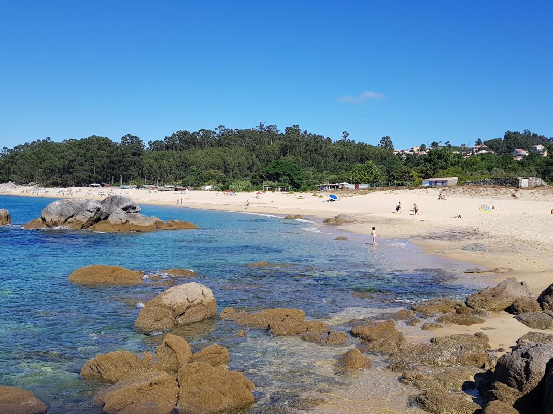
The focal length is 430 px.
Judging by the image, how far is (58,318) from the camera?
12.8 meters

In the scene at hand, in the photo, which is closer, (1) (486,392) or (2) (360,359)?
(1) (486,392)

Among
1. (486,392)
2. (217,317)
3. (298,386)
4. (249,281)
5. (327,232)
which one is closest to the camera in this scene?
(486,392)

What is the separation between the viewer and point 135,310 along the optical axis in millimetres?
13490

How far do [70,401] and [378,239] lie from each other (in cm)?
2368

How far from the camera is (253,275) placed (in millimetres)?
18666

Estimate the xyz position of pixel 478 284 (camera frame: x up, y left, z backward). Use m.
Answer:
(-2.97, -7.73, -16.07)

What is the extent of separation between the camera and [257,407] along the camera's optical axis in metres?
7.56

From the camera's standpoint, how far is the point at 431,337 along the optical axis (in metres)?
10.4

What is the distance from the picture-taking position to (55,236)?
32038 mm

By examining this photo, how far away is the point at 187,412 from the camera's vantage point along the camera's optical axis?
737 centimetres

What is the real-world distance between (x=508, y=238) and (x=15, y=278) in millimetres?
25919

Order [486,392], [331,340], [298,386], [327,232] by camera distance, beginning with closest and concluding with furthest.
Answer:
1. [486,392]
2. [298,386]
3. [331,340]
4. [327,232]

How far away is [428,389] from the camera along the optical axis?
760 cm

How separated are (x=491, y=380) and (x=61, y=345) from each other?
963 centimetres

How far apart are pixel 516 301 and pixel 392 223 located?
2506cm

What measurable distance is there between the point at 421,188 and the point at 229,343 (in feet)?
190

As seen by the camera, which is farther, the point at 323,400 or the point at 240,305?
the point at 240,305

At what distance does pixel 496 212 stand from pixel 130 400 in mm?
38693

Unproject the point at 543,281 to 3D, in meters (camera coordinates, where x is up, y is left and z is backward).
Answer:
(-2.71, -9.65, -15.05)

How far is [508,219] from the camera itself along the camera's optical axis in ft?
104

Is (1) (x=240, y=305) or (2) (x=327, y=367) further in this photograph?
(1) (x=240, y=305)

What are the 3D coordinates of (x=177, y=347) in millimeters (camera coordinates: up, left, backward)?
(-3021, 2116, -9319)
